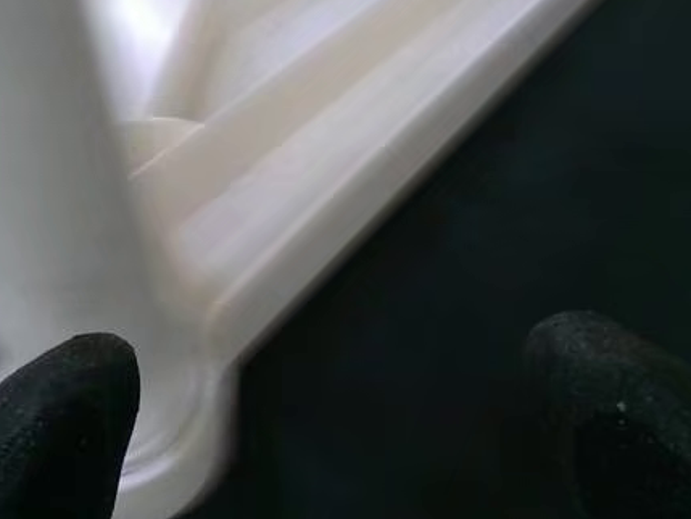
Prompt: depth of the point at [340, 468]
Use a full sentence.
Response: By my estimate, the point at [340, 468] is 174mm from the camera.

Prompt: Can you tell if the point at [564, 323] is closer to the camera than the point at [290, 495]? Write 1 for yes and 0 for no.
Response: 1

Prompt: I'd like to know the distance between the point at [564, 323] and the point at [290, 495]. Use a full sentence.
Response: The actual distance between the point at [564, 323] and the point at [290, 495] is close to 98mm.

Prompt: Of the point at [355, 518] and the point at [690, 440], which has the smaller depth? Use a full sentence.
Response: Comparing how far the point at [355, 518] and the point at [690, 440] are from the camera, the nearer is the point at [690, 440].

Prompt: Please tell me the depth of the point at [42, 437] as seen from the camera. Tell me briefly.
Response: The point at [42, 437] appears at a camera distance of 66mm.

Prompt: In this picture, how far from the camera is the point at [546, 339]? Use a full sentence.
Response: The z-distance from the camera to the point at [546, 339] is 99mm.

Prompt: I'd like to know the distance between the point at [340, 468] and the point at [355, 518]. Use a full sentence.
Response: Taking depth into account, the point at [340, 468] and the point at [355, 518] are 13mm apart.

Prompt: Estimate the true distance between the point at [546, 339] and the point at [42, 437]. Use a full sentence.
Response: The actual distance between the point at [546, 339] and the point at [42, 437] is close to 70mm.

